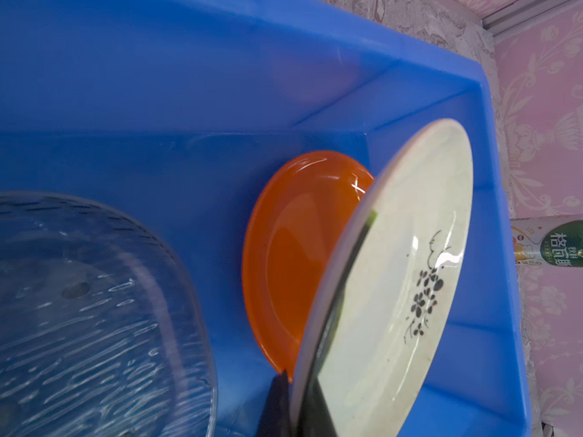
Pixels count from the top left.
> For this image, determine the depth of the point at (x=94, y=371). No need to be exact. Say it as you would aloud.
one hundred twenty-five millimetres
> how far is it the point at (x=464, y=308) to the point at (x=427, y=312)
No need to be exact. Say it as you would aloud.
sixty-six millimetres
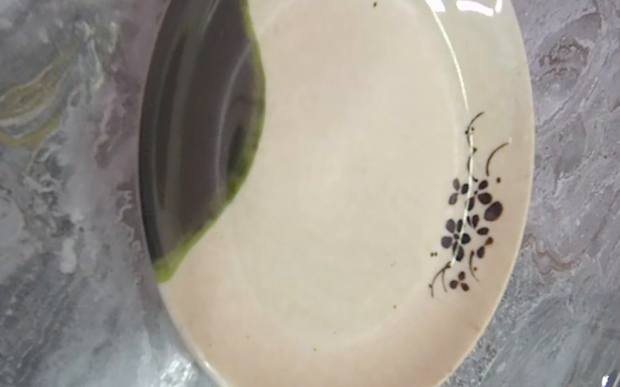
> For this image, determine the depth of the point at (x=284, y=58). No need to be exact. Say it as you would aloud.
one hundred forty-six millimetres
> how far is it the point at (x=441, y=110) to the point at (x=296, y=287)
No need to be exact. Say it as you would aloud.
eighty-two millimetres
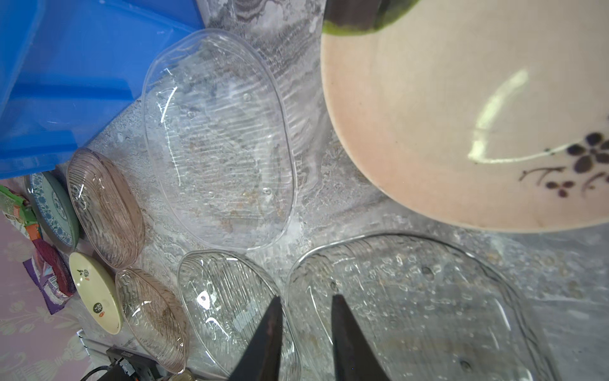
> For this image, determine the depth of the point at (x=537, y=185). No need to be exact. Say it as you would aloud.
ninety-three millimetres
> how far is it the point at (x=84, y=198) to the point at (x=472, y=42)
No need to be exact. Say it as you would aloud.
four hundred fifty-eight millimetres
